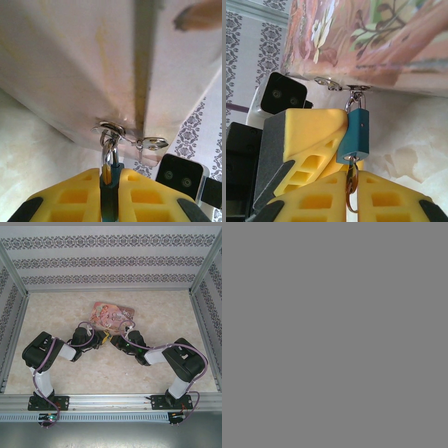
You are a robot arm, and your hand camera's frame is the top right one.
Query: Estimate the distance from the fingertips to the padlock at (357, 131). Measure in inches. No need to be exact.
Result: 1 inch
